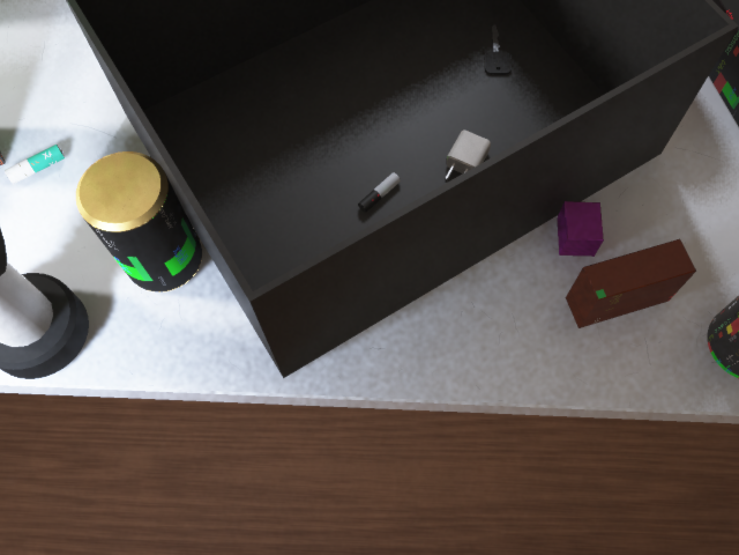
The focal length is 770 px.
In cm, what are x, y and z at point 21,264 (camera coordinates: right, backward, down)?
(-29.9, -67.0, -1.1)

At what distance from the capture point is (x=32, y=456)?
1.247 meters

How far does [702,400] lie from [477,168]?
0.283 m

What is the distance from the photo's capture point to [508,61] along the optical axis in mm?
739

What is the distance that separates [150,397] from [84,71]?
33.0cm

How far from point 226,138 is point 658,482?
2.941 ft

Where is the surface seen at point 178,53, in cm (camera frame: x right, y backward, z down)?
(-17.1, -69.3, -20.0)

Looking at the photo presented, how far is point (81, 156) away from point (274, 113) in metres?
0.180

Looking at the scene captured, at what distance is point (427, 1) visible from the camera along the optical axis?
0.774 m

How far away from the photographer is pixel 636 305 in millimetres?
626

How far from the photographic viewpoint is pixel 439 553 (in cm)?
117.5

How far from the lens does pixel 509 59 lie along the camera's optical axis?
29.15 inches

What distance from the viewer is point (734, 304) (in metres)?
0.581

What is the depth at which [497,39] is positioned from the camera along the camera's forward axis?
29.55 inches

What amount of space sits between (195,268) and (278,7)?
25.7 cm

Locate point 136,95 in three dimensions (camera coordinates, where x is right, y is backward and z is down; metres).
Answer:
(-0.212, -0.707, -0.166)

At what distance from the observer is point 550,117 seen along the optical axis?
0.717 metres
